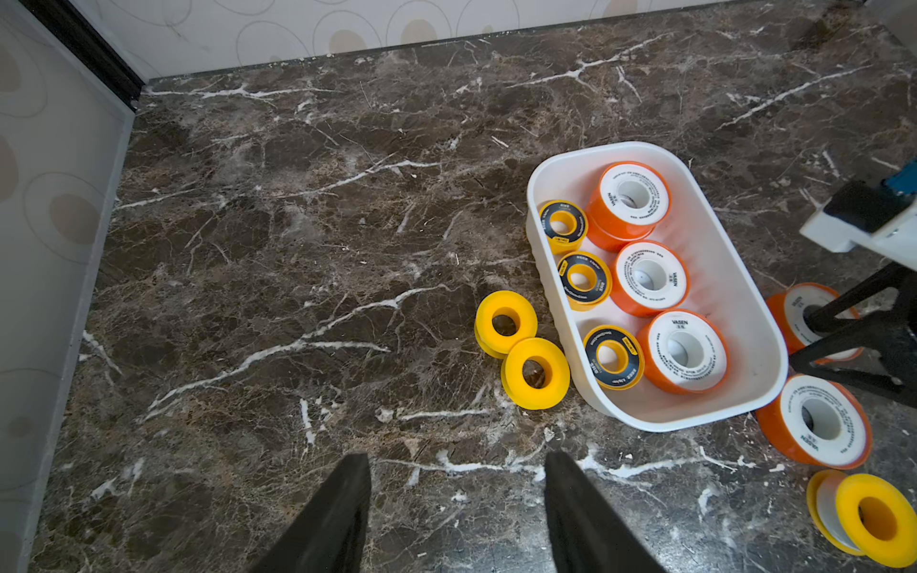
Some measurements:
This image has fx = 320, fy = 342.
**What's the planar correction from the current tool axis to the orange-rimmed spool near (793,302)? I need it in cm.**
Right 32.7 centimeters, down 6.5 centimeters

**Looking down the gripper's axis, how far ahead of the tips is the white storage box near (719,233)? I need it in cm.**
Approx. 21.5 centimeters

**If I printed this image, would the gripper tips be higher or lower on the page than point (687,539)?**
Higher

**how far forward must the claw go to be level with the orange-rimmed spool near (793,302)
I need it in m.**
Approx. 0.207 meters

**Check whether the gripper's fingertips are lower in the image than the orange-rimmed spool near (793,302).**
Yes

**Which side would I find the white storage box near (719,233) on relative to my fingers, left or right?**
Right

